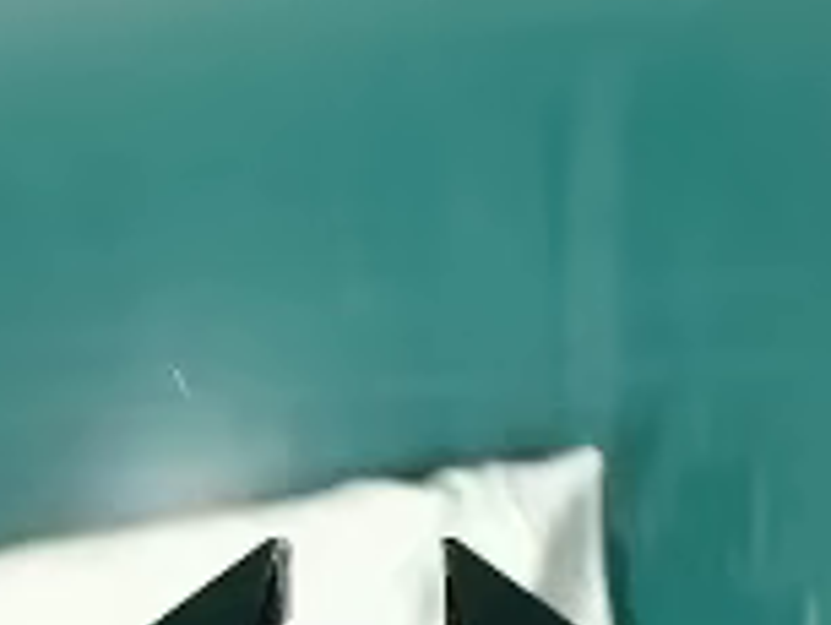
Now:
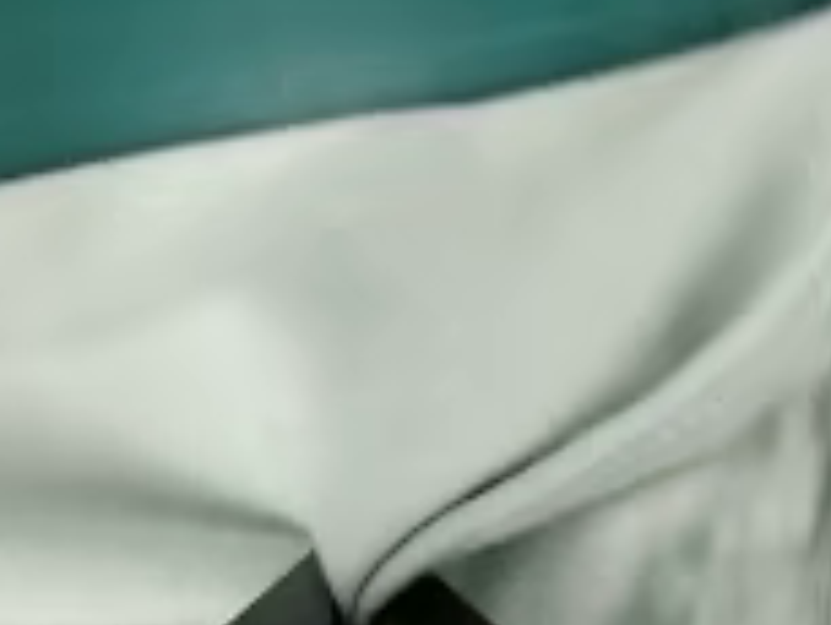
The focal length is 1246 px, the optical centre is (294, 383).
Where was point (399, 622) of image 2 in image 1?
on the gripper
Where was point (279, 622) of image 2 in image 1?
on the gripper
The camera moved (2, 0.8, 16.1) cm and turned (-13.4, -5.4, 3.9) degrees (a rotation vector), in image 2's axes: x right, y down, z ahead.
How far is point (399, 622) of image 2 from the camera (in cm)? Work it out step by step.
Same point in image 1: it moves with the camera, so can't triangulate
Depth ≈ 13.8 cm
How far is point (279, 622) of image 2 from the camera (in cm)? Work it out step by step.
Same point in image 1: it moves with the camera, so can't triangulate
Depth ≈ 13.5 cm
